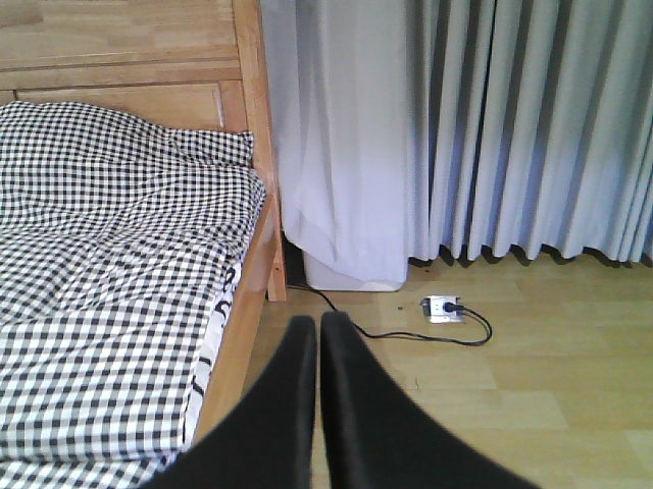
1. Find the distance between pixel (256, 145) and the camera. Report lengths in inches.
About 57.7 inches.
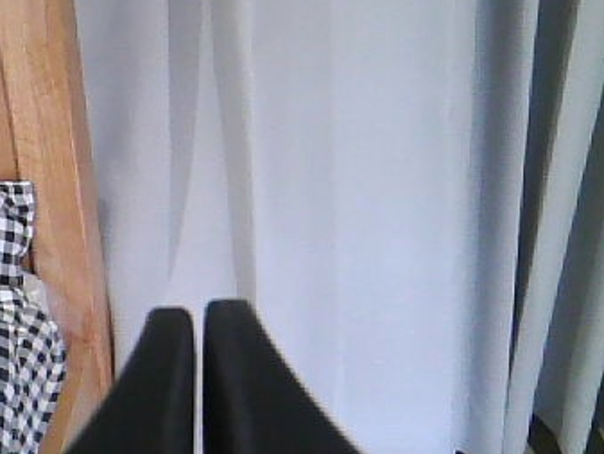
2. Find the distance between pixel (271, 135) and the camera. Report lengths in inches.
About 36.2 inches.
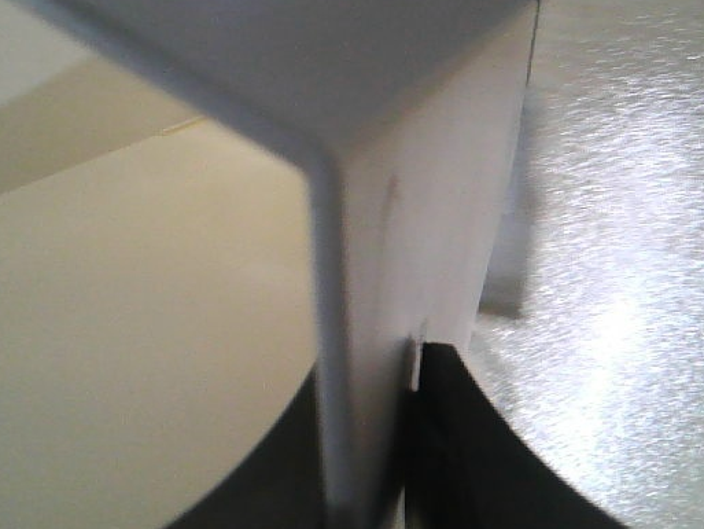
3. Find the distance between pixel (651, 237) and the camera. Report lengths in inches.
About 25.0 inches.
